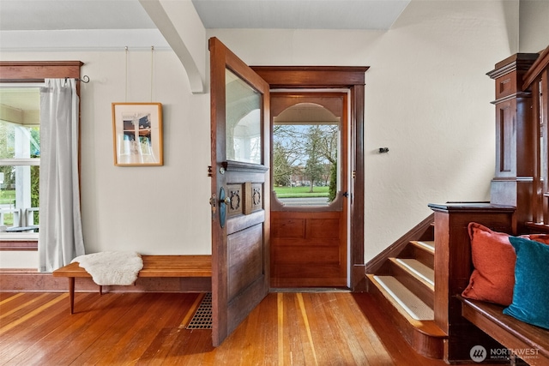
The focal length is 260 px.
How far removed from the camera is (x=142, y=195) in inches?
103

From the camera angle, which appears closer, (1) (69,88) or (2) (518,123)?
(2) (518,123)

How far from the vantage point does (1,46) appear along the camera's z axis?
255 cm

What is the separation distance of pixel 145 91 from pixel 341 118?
204cm

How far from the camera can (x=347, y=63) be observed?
259cm

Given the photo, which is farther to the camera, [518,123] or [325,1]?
[325,1]

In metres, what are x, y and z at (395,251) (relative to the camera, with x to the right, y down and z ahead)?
(1.23, 0.70, 2.62)

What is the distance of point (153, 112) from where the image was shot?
256 centimetres

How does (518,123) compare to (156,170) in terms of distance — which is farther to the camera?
(156,170)

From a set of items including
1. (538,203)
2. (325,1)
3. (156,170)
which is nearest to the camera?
(538,203)

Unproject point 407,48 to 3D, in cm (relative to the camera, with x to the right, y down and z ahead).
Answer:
(133, -135, 258)

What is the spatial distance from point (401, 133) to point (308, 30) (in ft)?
4.57

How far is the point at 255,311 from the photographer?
222 cm

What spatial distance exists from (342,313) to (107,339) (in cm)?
181

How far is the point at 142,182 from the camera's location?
262 centimetres

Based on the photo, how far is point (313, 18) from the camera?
2420mm

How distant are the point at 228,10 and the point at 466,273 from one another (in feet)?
9.03

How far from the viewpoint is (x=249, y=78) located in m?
2.19

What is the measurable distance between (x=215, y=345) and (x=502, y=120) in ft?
7.84

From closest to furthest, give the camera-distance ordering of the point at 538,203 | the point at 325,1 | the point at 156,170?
1. the point at 538,203
2. the point at 325,1
3. the point at 156,170

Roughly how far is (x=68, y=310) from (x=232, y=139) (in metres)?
2.08

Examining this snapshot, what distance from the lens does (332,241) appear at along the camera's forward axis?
2.77 metres

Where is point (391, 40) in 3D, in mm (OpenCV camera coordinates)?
(1174, -1428, 2578)
